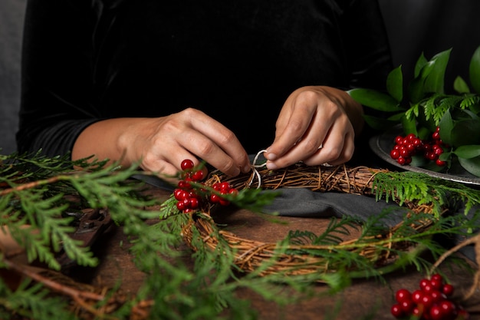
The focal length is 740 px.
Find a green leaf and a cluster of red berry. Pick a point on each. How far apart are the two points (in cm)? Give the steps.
Green leaf: pixel (375, 100), depth ≈ 96.0 cm
Cluster of red berry: pixel (198, 194), depth ≈ 75.6 cm
Offset across the image ≈ 24.7 cm
Depth offset = 96.0 - 75.6 = 20.4 cm
Distance = √(offset across the image² + depth offset²) = √(24.7² + 20.4²) = 32.0 cm
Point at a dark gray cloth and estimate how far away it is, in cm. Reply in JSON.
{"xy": [330, 205], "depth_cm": 79.3}
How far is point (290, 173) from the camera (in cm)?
86.6
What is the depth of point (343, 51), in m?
1.237
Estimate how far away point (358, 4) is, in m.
1.207
